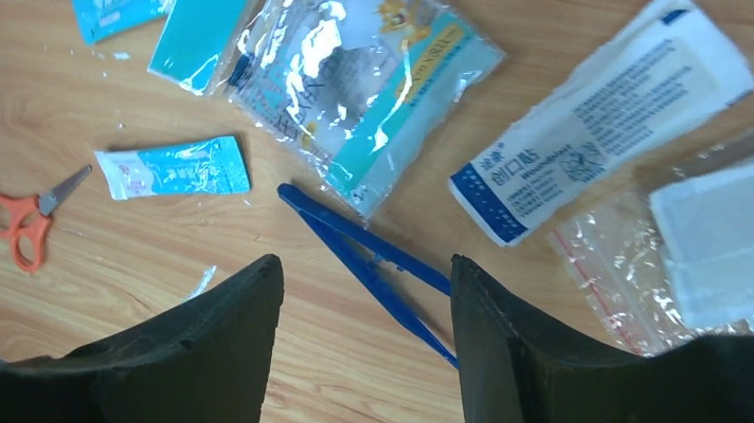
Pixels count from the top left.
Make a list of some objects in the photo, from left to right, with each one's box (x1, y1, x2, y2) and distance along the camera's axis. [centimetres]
small blue packet: [94, 136, 251, 201]; 18.5 cm
blue plastic tweezers: [277, 184, 459, 369]; 17.8 cm

